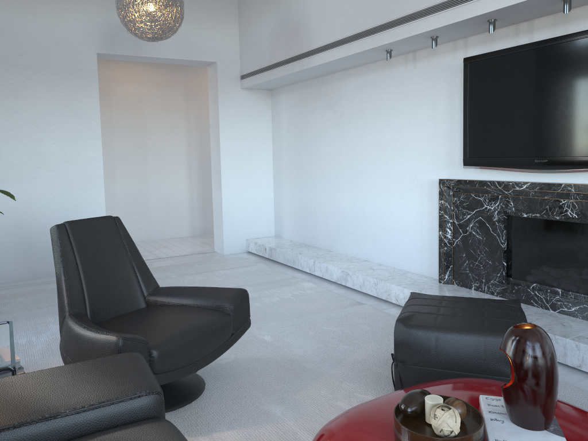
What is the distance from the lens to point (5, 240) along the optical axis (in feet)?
15.6

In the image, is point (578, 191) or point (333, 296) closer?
point (578, 191)

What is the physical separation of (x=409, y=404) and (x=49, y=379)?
111 centimetres

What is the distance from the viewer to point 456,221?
142 inches

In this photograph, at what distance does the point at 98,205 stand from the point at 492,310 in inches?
159

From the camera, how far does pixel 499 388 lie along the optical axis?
1745 mm

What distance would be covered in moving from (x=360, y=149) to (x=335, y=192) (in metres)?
0.58

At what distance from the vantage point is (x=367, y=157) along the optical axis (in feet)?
14.8

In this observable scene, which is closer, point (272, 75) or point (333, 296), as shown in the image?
point (333, 296)

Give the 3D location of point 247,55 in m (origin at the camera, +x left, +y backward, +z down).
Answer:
(0.51, -5.60, -1.59)

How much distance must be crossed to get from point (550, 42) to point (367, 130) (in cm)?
185

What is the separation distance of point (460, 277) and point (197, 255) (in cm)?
321

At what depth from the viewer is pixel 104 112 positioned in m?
6.60

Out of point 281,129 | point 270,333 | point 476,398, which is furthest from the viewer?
point 281,129

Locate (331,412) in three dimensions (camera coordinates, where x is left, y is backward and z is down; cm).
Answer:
(-16, -218, 91)

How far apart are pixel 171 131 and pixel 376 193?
3.68m

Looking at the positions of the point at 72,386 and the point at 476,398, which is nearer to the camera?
the point at 72,386

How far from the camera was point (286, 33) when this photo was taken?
4826 millimetres

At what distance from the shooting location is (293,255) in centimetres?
499

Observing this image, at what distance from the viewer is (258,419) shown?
2.13 m

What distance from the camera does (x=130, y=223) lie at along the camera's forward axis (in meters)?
6.86

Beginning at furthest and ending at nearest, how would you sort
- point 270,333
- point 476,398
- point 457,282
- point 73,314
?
point 457,282 > point 270,333 > point 73,314 > point 476,398

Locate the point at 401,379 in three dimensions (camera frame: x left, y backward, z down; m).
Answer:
(-0.47, -2.25, 0.79)
